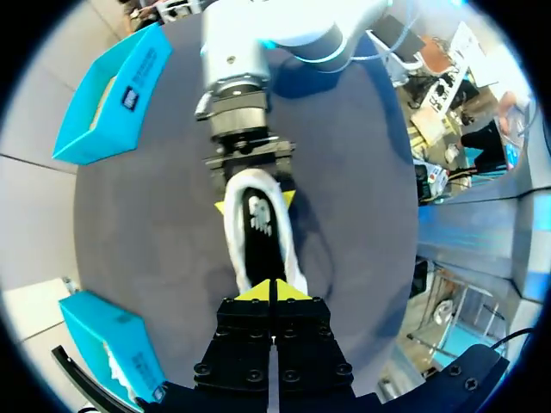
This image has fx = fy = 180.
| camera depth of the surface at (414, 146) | 43.1in |
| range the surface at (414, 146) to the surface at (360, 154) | 51.8in |
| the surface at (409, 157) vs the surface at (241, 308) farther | The surface at (409, 157) |
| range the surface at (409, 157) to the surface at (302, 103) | 10.6in |
